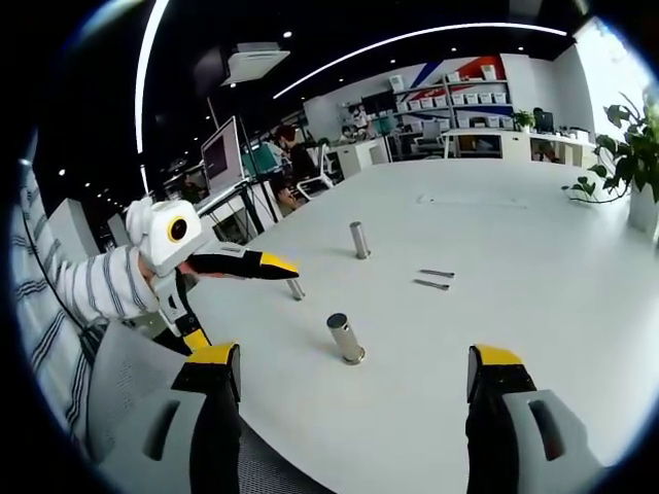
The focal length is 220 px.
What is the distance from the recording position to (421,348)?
0.207 m

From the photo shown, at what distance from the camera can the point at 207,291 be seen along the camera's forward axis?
450 mm

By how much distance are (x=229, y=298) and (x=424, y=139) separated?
5044mm

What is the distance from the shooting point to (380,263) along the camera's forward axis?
35.9 centimetres

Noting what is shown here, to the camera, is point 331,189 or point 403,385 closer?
point 403,385

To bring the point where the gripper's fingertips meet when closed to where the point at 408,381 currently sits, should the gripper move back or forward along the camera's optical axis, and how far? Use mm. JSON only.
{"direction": "forward", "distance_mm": 54}

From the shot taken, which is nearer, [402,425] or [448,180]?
[402,425]

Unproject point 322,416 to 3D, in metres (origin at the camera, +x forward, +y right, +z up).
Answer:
(0.168, -0.020, -0.160)

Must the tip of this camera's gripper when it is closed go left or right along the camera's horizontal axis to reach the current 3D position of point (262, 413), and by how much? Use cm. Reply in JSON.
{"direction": "left", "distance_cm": 9.3}

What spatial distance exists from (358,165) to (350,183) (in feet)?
8.762

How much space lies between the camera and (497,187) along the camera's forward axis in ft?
1.622

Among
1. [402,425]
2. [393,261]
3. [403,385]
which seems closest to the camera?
[402,425]

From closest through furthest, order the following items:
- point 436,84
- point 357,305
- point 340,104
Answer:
point 357,305, point 436,84, point 340,104

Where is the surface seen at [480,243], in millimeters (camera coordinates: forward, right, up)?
(322, 235, 15)

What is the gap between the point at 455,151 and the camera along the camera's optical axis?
155.51 inches

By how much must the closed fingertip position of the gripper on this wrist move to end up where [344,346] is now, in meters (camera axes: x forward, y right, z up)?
(0.075, -0.003, -0.031)

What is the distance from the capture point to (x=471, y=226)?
1.224 feet

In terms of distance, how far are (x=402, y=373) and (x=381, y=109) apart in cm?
420.0

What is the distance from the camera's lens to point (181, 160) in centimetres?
399.1

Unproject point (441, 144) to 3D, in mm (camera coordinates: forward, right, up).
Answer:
(3880, 2062, 2264)

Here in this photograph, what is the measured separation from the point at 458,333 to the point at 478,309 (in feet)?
0.146

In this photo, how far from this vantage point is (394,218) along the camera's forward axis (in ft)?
1.619

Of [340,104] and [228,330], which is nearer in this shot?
[228,330]

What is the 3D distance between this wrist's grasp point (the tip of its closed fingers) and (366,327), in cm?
13.6

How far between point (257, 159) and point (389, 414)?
2.062m

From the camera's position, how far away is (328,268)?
1.292 ft

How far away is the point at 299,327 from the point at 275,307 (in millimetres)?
73
